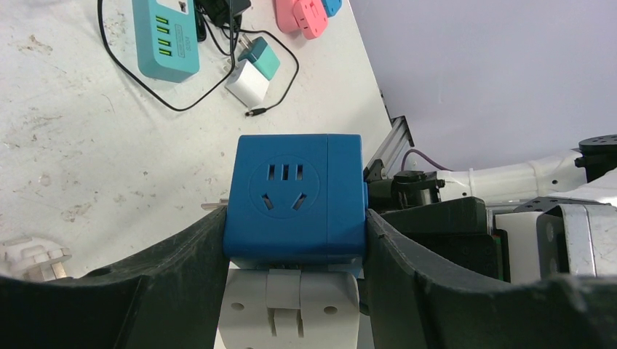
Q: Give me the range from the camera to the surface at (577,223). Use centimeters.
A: 14.4 centimeters.
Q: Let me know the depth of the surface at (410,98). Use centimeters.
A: 79.5 centimeters.
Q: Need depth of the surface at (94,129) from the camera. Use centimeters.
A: 27.0 centimeters.
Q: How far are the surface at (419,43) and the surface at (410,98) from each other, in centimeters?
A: 13.4 centimeters.
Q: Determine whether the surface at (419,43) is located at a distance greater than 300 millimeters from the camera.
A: Yes.
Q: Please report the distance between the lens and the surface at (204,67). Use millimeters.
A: 366 millimeters.
